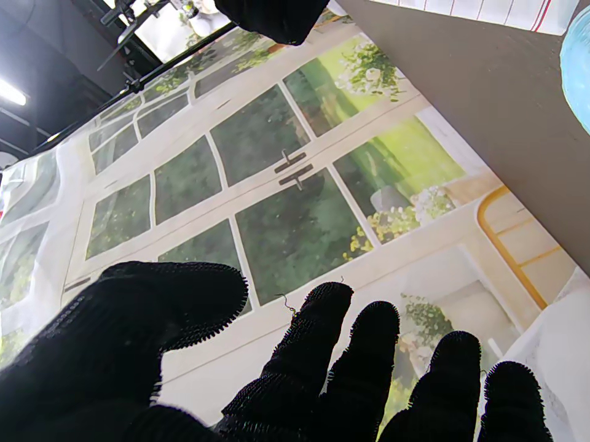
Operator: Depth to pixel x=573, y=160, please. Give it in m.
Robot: 0.308 m
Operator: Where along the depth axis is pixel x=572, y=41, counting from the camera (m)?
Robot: 0.162 m
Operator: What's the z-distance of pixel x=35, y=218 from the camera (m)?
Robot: 0.974 m
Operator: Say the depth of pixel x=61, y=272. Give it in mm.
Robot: 803 mm
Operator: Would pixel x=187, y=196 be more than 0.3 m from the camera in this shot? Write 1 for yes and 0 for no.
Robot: 1
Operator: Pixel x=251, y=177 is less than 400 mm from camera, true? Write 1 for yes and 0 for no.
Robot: 0
